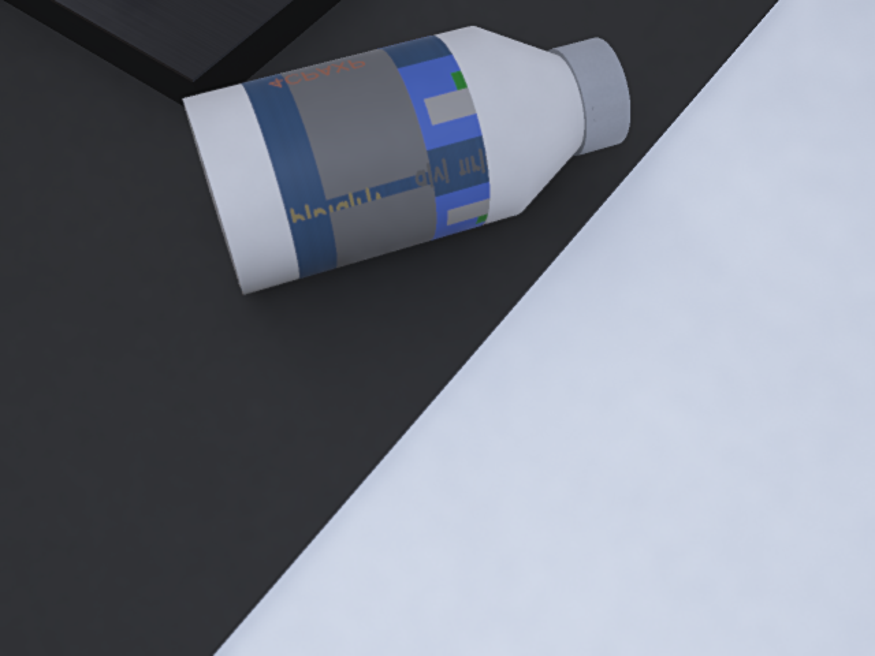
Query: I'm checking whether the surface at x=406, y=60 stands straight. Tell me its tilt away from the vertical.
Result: roughly 80°
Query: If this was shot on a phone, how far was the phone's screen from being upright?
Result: roughly 58°
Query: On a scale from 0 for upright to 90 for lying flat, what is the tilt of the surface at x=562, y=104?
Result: roughly 39°
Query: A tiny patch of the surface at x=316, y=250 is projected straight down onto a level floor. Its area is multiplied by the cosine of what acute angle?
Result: roughly 89°
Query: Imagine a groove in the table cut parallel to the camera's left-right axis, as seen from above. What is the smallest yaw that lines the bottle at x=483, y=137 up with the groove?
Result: roughly 20°
